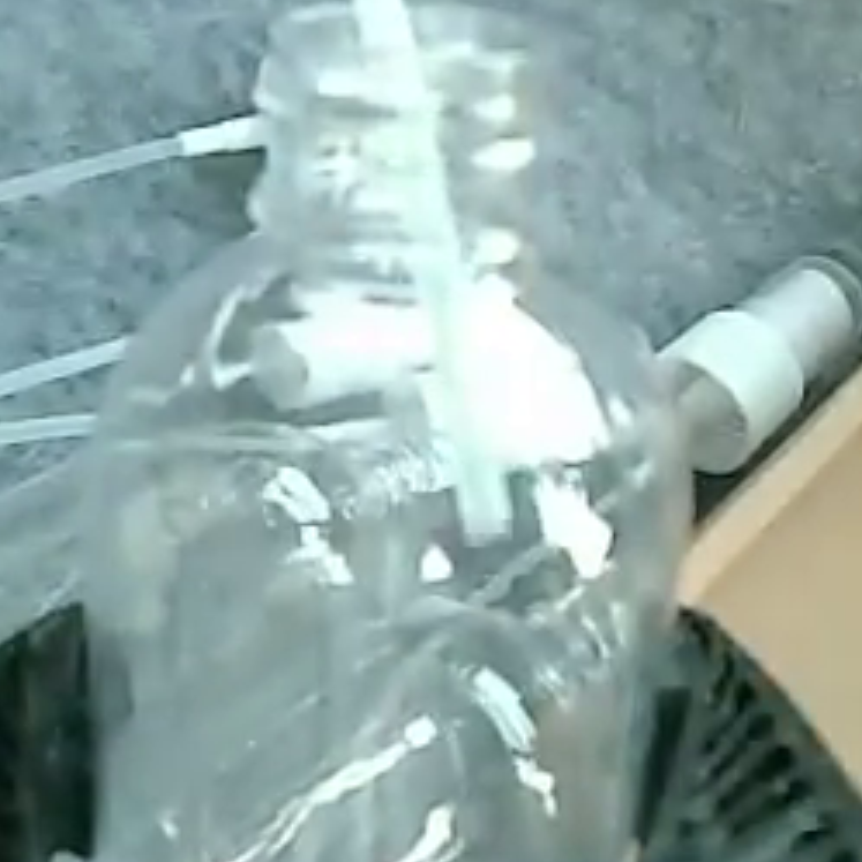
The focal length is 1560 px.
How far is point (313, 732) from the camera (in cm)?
11.9
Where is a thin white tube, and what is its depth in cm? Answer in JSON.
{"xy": [22, 431], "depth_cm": 23.4}
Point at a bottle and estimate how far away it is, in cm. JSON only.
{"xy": [379, 714], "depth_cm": 11.9}
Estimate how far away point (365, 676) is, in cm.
11.8
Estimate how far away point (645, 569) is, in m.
0.124
